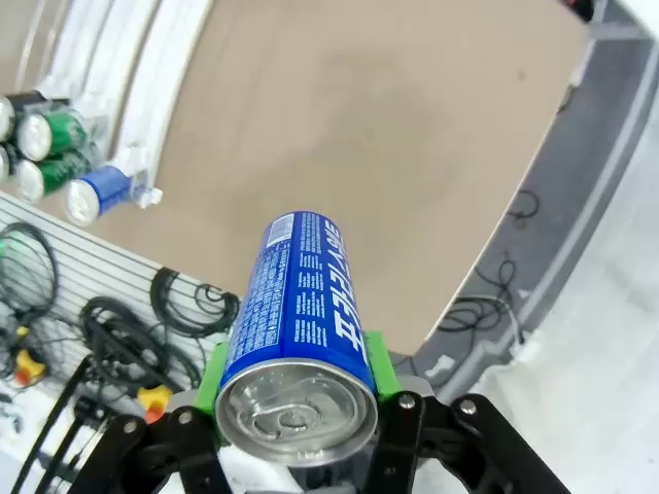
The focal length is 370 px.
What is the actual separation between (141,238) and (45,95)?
0.845ft

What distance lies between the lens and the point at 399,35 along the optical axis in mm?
404

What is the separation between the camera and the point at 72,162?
382 mm

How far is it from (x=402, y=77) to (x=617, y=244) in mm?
1459

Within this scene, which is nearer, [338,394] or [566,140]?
[338,394]

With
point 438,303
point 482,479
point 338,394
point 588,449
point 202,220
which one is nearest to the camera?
point 482,479

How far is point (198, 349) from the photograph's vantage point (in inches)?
30.16

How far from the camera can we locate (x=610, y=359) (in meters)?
1.088

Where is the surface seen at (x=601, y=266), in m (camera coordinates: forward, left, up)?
(1.349, -1.204, -0.048)

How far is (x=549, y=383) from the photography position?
4.503 ft

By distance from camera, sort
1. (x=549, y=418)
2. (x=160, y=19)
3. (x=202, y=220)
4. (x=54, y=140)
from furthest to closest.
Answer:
(x=549, y=418), (x=202, y=220), (x=160, y=19), (x=54, y=140)

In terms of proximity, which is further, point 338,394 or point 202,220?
point 202,220

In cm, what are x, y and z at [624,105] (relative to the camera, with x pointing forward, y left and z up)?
(127.7, -140.6, 71.5)

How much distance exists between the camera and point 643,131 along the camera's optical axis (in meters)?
1.265

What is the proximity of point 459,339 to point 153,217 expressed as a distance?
5.241 ft

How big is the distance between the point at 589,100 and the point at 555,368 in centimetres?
120.8

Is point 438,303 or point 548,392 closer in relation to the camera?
point 438,303

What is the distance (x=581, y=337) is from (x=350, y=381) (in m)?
1.639

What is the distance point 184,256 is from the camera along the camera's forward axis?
1.705 feet

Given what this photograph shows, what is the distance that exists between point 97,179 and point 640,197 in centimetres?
183.8

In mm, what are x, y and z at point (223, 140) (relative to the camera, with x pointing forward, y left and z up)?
(454, 136, 148)

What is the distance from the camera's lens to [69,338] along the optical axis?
75.0 centimetres

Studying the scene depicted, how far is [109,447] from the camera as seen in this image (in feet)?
0.257
